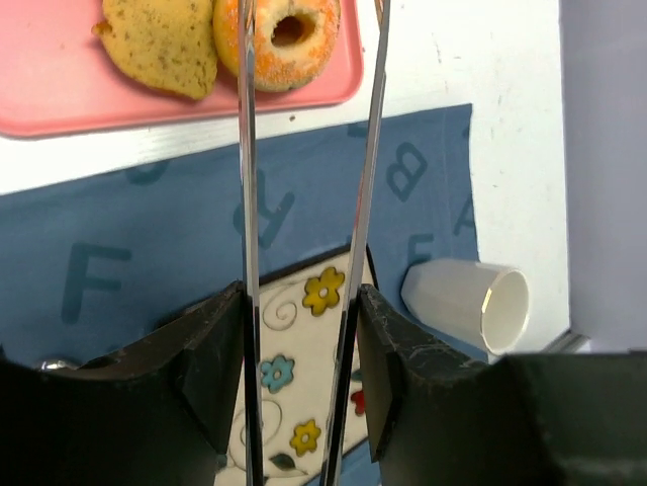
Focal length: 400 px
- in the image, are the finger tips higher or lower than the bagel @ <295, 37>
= lower
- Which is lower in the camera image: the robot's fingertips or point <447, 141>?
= the robot's fingertips
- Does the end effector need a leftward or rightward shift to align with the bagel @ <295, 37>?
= left
